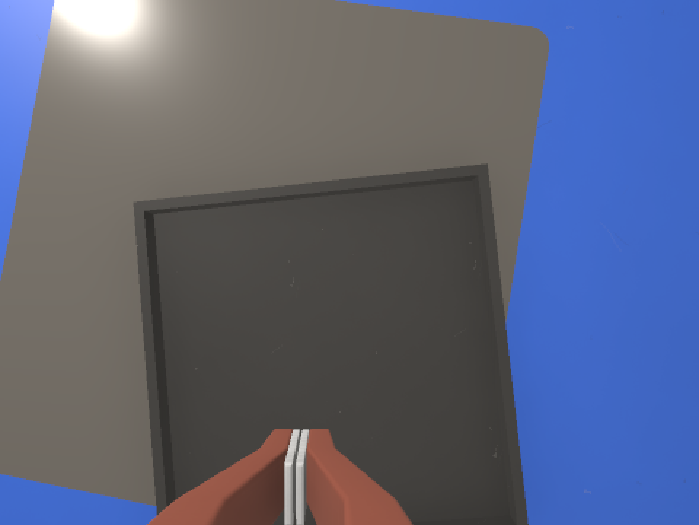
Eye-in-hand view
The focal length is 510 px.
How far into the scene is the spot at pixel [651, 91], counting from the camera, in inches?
Approx. 10.4 in.

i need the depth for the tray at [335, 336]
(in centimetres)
Approx. 26.1 cm.

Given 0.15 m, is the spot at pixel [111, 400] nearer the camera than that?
No.

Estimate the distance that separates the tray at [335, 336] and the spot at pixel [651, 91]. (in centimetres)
Approx. 20.4 cm.

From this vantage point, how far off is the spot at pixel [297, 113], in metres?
Approx. 0.270 m.

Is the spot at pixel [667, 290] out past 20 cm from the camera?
Yes.

